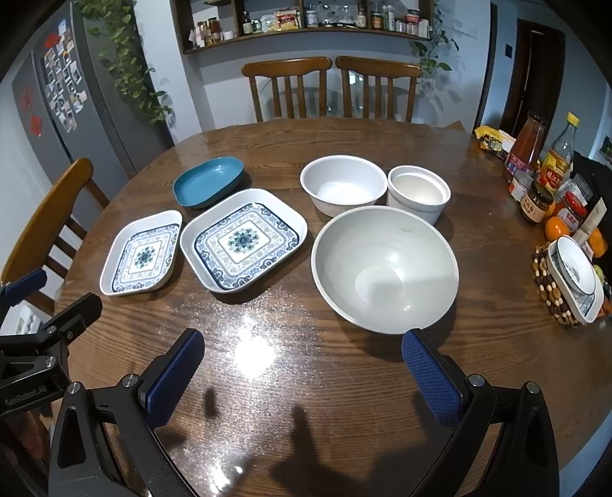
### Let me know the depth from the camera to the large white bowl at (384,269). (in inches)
Roughly 9.9 inches.

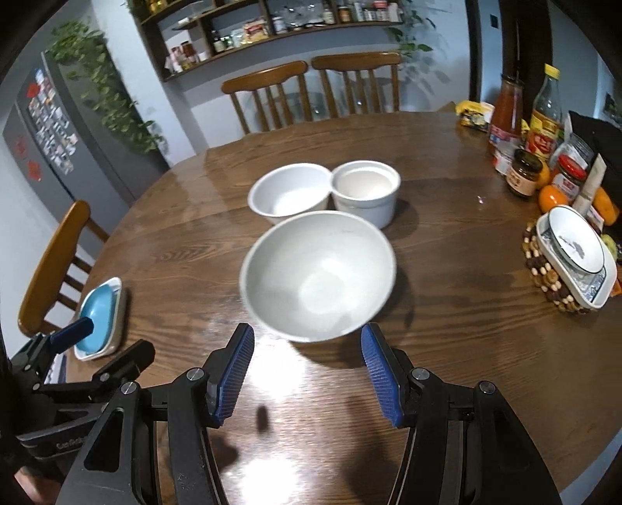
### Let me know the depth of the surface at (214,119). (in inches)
Roughly 47.4 inches.

